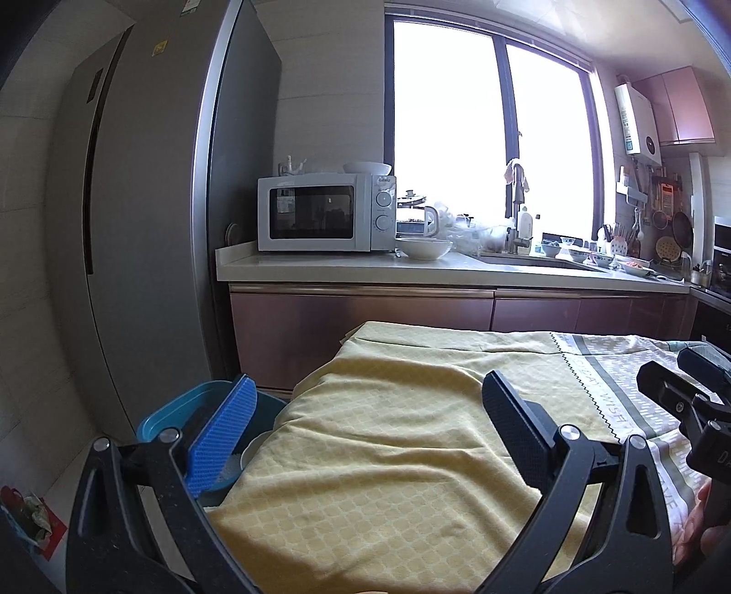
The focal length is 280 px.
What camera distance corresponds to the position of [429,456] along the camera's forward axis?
0.701 feet

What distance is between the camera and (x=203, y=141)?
0.534 metres

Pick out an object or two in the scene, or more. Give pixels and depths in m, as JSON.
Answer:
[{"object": "yellow cloth", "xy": [401, 439], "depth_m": 0.237}, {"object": "blue trash bin", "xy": [183, 407], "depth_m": 0.336}, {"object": "tall grey fridge", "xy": [151, 229], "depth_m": 0.547}, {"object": "counter", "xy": [411, 269], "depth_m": 0.682}, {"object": "microwave", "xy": [324, 213], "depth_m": 0.837}, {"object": "white bowl", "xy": [422, 248], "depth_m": 0.817}]

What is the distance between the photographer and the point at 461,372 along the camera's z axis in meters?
0.332

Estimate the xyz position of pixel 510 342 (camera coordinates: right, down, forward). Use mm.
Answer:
(247, 81, 443)

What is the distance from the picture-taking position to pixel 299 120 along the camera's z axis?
106.6 cm

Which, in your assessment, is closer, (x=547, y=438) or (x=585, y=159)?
(x=547, y=438)

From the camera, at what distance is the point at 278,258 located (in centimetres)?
79.5

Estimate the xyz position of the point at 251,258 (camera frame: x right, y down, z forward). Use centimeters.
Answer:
(-35.4, -11.3, 79.7)

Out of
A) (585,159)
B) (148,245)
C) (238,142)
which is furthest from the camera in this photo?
(585,159)

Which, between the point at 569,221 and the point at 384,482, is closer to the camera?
the point at 384,482

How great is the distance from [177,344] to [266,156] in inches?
31.97

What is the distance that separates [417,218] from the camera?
1.163m

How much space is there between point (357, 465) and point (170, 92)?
890mm

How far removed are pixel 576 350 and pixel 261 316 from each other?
727mm

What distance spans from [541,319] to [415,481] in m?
0.717

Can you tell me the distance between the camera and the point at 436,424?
10.20 inches

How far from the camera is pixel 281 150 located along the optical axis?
3.601 ft
